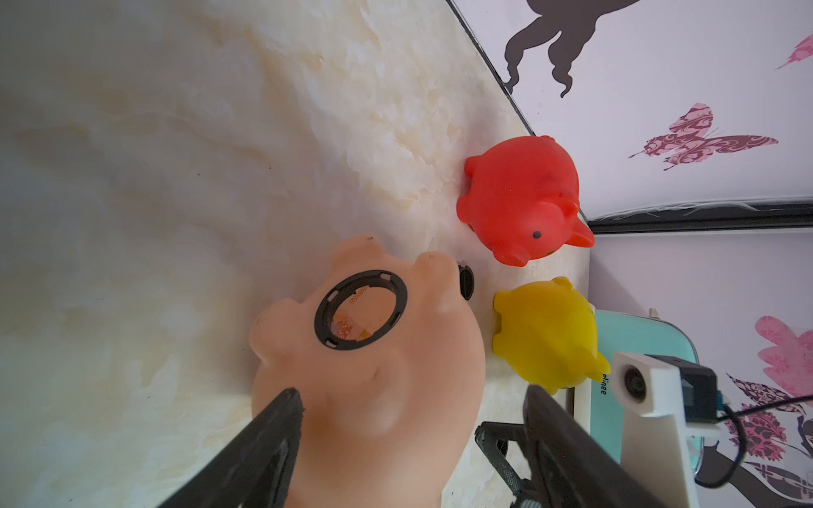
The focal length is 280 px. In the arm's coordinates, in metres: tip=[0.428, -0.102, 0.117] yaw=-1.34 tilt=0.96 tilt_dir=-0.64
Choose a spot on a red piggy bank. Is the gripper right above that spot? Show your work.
Red piggy bank: pixel (518, 207)
Where the gripper would land: (280, 349)
Error right in the image ≈ 0.169 m
Error up in the image ≈ 0.094 m
Image right, in the arm's axes = (cos(yaw), sin(yaw)) = (cos(-1.34), sin(-1.34)) = (0.229, -0.973)
Image up, in the arm's axes = (-sin(yaw), cos(yaw)) = (0.973, 0.229)
Move = error right · image right + error up · image up = 0.169 · (0.229, -0.973) + 0.094 · (0.973, 0.229) = (0.130, -0.143) m
Goal = tip + move = (0.428, -0.102) + (0.130, -0.143) = (0.558, -0.245) m
Length of the move = √(0.130² + (-0.143)²) = 0.193 m
Lined up (within 0.02 m)? 0.193 ≥ 0.02, so no
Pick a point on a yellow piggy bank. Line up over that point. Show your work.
Yellow piggy bank: pixel (546, 339)
Where the gripper would land: (280, 349)
Error right in the image ≈ 0.251 m
Error up in the image ≈ -0.026 m (measured in the arm's xy plane; from this camera angle, the point appears above the landing spot)
Image right, in the arm's axes = (cos(yaw), sin(yaw)) = (cos(-1.34), sin(-1.34)) = (0.229, -0.973)
Image up, in the arm's axes = (-sin(yaw), cos(yaw)) = (0.973, 0.229)
Move = error right · image right + error up · image up = 0.251 · (0.229, -0.973) + (-0.026) · (0.973, 0.229) = (0.032, -0.250) m
Goal = tip + move = (0.428, -0.102) + (0.032, -0.250) = (0.460, -0.352) m
Length of the move = √(0.032² + (-0.250)²) = 0.252 m
Already lined up (within 0.02 m)? 0.252 ≥ 0.02, so no
